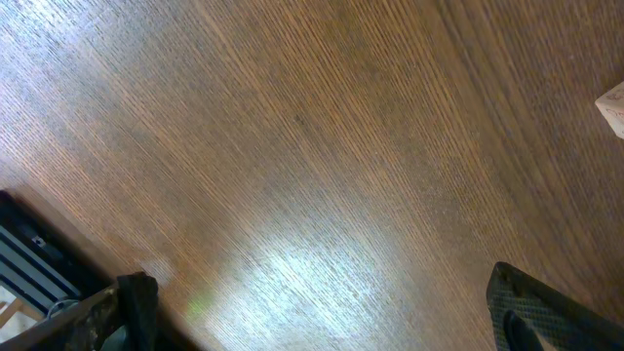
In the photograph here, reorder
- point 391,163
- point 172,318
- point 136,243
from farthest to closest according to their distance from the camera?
1. point 172,318
2. point 136,243
3. point 391,163

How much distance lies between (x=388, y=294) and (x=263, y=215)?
0.12 m

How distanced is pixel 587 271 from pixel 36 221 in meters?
0.43

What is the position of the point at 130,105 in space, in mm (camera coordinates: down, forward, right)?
(-47, 208, -121)

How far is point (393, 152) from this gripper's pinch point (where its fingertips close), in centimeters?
12.9

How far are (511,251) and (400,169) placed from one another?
10.5 cm

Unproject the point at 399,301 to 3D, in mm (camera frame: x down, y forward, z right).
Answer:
(102, 257, 70)

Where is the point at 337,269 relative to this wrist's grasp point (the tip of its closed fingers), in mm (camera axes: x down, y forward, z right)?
(40, 154, 21)

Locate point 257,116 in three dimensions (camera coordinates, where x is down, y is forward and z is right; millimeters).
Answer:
(-38, 202, -35)

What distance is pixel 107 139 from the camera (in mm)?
220

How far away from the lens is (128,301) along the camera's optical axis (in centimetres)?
7.5

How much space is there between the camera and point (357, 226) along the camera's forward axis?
0.23m

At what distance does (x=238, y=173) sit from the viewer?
0.22 metres

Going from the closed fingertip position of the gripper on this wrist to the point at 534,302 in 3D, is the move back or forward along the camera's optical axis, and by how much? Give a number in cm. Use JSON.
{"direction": "back", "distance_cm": 2.6}

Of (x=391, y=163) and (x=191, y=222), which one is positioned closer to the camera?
(x=391, y=163)

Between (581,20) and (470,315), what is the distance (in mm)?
215

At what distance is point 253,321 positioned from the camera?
0.28 metres

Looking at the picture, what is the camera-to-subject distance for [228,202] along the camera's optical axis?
23.2cm

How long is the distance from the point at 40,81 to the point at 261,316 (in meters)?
0.24

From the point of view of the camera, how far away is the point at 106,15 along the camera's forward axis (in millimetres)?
185

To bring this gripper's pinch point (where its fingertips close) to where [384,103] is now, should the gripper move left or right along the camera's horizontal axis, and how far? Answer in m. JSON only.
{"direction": "right", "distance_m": 0.044}

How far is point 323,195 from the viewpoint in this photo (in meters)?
0.22

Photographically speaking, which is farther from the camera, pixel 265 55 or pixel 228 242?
pixel 228 242

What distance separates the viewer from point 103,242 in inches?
10.33

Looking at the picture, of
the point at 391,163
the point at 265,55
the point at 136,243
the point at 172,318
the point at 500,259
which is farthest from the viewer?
the point at 172,318

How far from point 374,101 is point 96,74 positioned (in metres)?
0.18

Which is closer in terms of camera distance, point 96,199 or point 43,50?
point 43,50
